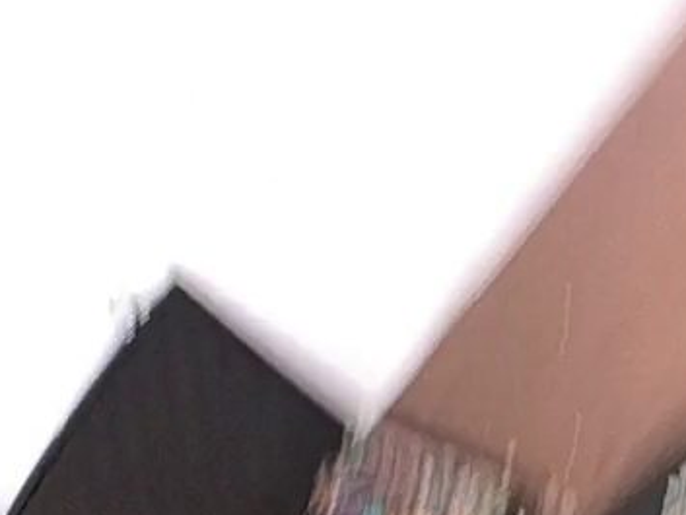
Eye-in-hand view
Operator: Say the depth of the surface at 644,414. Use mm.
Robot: roughly 424 millimeters
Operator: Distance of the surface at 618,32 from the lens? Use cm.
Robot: roughly 70.1 centimeters
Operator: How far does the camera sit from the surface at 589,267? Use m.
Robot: roughly 0.572 meters
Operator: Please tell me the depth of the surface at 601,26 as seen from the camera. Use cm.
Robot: roughly 68.7 centimeters
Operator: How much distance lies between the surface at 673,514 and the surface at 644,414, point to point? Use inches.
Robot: roughly 3.5 inches
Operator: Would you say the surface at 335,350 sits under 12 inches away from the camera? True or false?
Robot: false
